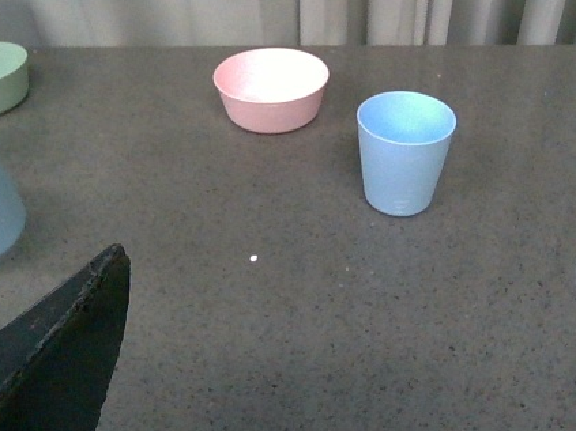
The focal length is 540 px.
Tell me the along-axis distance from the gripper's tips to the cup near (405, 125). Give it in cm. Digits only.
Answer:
33.8
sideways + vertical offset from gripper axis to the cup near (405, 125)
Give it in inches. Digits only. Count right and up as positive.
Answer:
[3.0, -6.3]
